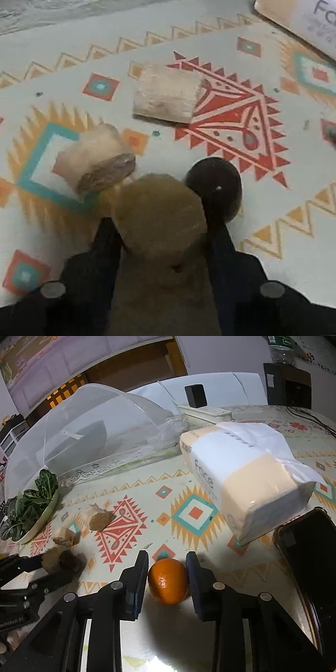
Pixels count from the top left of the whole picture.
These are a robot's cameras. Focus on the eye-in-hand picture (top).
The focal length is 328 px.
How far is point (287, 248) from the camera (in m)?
0.136
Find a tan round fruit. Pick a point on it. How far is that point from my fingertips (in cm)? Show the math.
Where the fingertips would meet: pixel (162, 227), depth ≈ 13.1 cm
Tan round fruit: pixel (159, 220), depth ≈ 10.8 cm
Ahead = object depth − fingertip depth = 10.8 − 13.1 = -2.3 cm
Right of the fingertips ≈ -0.1 cm
Down from the fingertips ≈ -0.9 cm
Total distance = √(ahead² + right² + down²) = √((-2.3)² + (-0.1)² + (-0.9)²) = 2.5 cm
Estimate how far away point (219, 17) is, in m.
0.250
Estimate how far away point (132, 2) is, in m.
0.247
